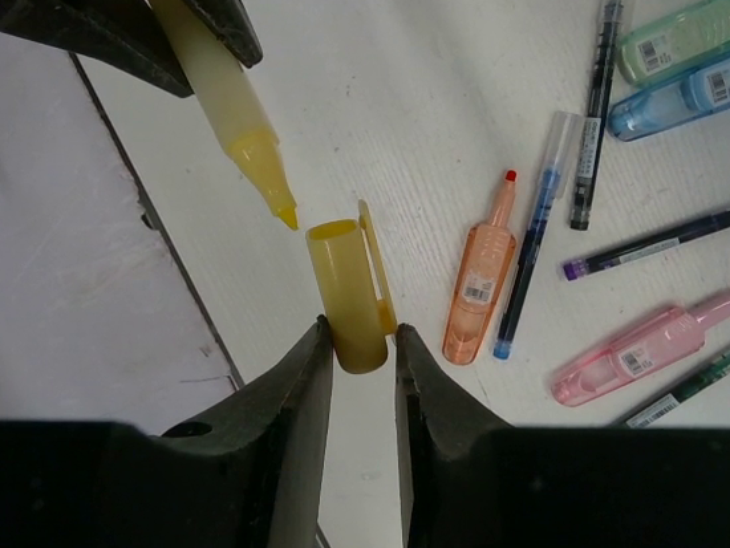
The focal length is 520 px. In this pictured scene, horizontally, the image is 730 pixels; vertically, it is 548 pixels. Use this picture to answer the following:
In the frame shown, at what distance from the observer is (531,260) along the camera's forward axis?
0.927 feet

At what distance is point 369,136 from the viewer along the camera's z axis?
11.80 inches

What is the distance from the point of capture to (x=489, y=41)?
26.8 cm

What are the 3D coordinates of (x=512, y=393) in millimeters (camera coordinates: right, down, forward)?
(91, 73, 313)

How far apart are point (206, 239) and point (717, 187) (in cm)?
30.0

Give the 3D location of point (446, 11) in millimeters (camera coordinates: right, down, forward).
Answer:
(43, -138, 271)

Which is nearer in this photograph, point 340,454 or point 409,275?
point 409,275

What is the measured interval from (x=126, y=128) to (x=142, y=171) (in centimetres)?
2.9

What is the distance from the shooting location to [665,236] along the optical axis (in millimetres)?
259

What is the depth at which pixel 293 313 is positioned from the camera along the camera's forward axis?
1.127 feet

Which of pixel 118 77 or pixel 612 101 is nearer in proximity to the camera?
pixel 612 101

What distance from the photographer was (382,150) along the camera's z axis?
300 mm

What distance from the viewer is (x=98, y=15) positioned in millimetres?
105

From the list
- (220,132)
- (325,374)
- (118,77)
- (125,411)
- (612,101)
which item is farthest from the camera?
(125,411)

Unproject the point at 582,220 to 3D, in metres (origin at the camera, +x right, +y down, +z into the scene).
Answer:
(0.115, -0.028, 0.270)

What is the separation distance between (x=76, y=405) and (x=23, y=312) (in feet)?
0.276

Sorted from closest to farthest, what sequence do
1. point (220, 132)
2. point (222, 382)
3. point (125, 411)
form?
point (220, 132) < point (222, 382) < point (125, 411)

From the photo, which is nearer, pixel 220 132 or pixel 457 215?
pixel 220 132

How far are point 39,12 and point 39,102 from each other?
316 millimetres

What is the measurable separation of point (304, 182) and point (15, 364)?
0.305 m

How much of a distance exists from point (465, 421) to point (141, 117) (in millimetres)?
330

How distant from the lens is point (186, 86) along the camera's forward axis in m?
0.143

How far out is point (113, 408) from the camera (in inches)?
16.25
